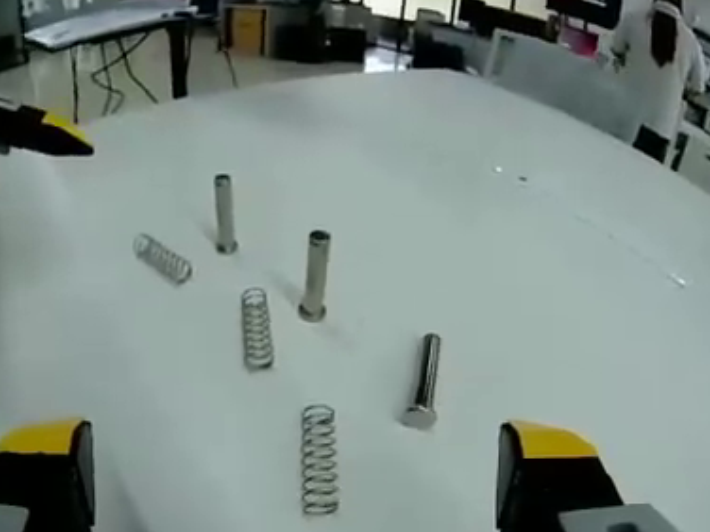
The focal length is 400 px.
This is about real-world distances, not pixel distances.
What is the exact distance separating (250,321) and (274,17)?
15.909 ft

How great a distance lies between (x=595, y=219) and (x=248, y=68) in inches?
158.34

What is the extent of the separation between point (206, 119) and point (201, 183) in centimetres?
20.7

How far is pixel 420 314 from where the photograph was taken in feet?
0.852

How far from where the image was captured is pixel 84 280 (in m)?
0.235

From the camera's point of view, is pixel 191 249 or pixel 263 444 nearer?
pixel 263 444

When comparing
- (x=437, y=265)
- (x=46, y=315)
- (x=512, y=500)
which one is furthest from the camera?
(x=437, y=265)

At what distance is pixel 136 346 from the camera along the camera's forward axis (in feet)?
0.665

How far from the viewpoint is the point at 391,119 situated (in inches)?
23.21

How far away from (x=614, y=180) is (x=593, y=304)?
402mm

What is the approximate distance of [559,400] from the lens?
21.5 cm

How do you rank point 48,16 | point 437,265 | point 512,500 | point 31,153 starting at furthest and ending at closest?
point 48,16
point 31,153
point 437,265
point 512,500

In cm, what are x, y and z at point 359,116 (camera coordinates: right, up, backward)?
(1.3, 22.7, -58.2)

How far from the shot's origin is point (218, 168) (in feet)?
1.279

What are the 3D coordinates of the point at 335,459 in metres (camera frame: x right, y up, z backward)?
(-0.006, -0.091, -0.173)

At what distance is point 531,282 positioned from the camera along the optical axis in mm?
305

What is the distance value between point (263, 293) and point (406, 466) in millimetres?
140

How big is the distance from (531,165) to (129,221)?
517 millimetres

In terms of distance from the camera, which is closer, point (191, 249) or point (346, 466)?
point (346, 466)

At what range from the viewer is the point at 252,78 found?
11.019ft

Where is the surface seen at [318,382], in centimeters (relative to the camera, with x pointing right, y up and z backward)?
(-1.8, -6.2, -20.7)

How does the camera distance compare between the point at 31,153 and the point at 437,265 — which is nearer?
the point at 437,265

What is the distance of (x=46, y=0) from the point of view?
2959 mm
